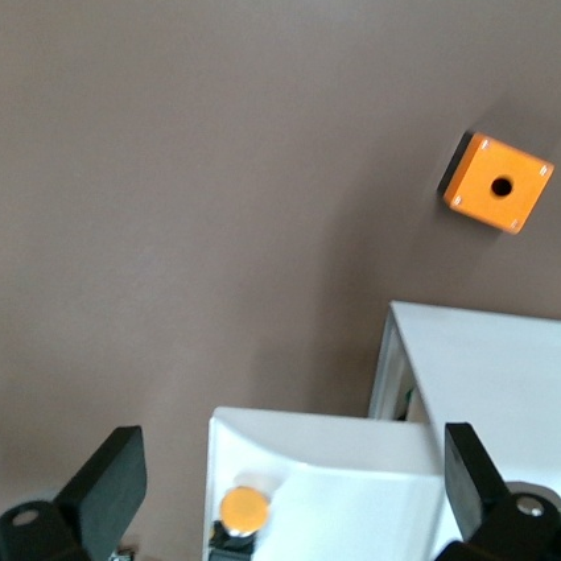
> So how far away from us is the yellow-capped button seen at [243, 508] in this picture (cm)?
40.0 cm
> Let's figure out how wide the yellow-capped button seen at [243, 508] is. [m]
0.037 m
